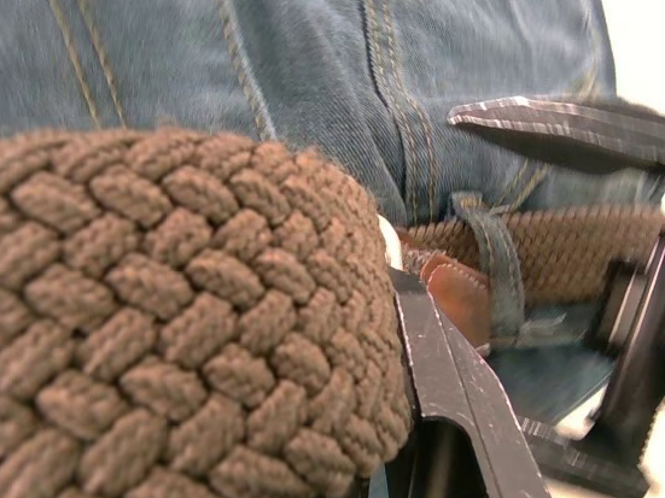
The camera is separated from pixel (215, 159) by 2.1 inches.
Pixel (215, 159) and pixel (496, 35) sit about 8.5 inches from each other.
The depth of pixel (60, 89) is 4.3 inches.
